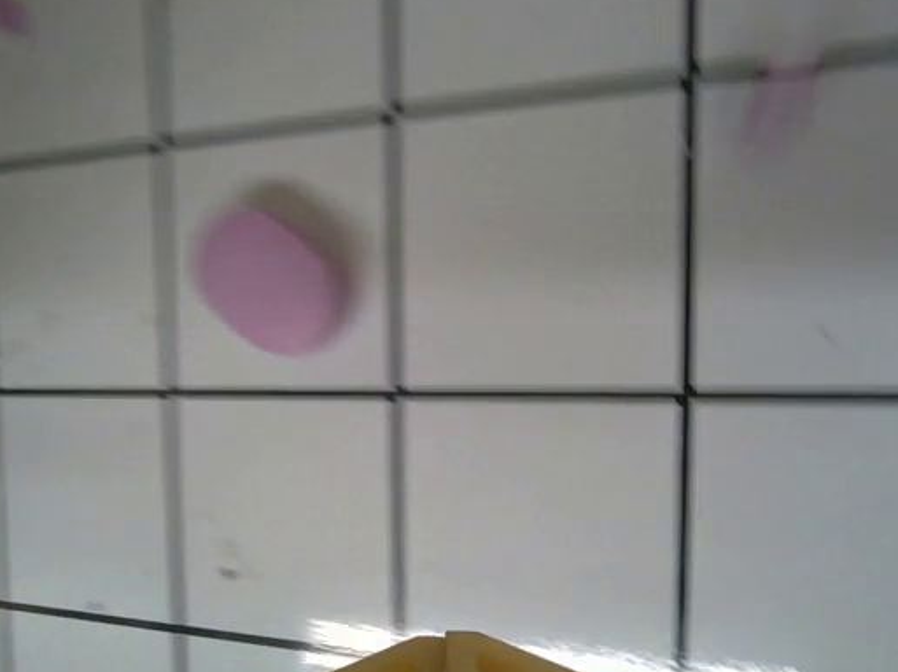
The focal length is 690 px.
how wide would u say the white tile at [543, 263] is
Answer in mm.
Approx. 92 mm
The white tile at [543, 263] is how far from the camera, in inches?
Approx. 9.2 in
